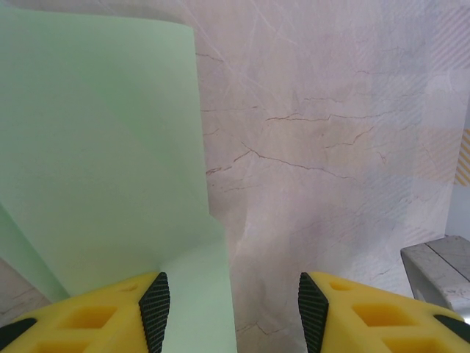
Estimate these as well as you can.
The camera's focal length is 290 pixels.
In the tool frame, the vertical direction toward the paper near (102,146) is up.
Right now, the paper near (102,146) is 61 mm from the gripper tips.
